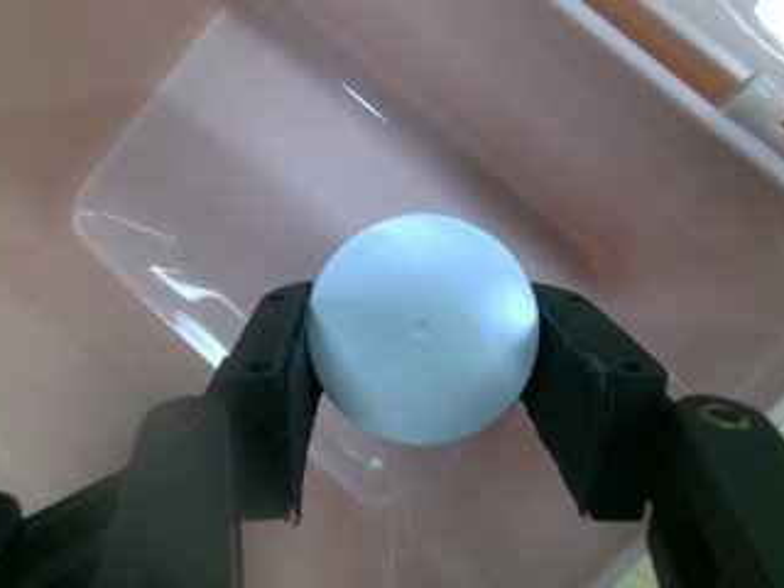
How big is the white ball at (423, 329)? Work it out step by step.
Real size ≈ 3.6 cm
Endpoints: (423, 216), (423, 444)
Size in pixels = 444 - 216 = 228 px
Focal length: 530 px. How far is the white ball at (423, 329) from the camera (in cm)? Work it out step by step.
Depth = focal length × real size / size in pixels = 530 × 3.6 / 228 = 8.4 cm
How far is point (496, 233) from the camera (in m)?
0.221
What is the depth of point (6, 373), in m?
0.150
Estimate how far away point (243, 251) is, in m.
0.234
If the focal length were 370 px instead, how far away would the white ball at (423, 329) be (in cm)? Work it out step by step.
Depth = focal length × real size / size in pixels = 370 × 3.6 / 228 = 5.8 cm
